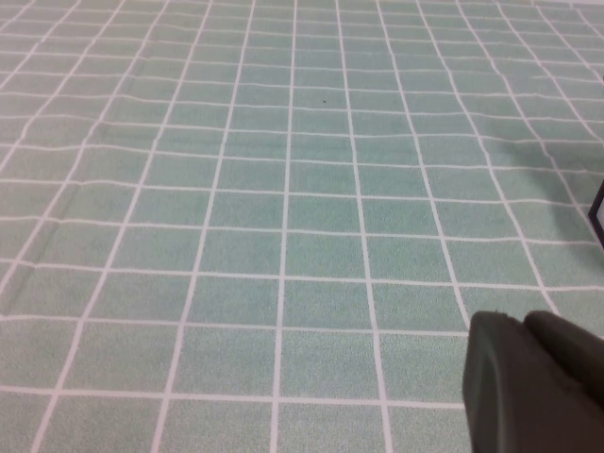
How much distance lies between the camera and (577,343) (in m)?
0.094

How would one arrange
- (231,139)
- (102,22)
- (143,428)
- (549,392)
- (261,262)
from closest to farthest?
1. (549,392)
2. (143,428)
3. (261,262)
4. (231,139)
5. (102,22)

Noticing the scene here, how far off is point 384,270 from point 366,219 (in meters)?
0.041

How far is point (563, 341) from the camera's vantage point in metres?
0.095

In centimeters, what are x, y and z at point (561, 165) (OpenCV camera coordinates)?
(17.3, -4.5, 37.9)

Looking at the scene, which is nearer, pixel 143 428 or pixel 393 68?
pixel 143 428

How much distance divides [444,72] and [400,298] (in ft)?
0.883

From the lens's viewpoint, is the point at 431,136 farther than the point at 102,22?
No

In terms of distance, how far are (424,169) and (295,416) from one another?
0.194 meters

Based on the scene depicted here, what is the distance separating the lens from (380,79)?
46.8 centimetres

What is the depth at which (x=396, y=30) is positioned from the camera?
0.546 metres

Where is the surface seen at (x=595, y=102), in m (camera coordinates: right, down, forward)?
(0.235, -0.104, 0.454)

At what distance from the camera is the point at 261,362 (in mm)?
258

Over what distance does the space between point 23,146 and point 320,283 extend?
23.0 centimetres

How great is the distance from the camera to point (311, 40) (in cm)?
52.4

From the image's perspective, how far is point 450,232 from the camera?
32.0 centimetres

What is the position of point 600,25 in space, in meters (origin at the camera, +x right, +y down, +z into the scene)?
(0.308, -0.213, 0.583)

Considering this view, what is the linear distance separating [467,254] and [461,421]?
99 mm

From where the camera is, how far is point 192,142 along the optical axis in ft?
1.287

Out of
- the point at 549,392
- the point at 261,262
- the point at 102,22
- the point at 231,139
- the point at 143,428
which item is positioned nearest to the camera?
the point at 549,392

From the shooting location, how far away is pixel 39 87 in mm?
444

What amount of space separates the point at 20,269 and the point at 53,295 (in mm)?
28

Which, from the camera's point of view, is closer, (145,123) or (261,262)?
(261,262)
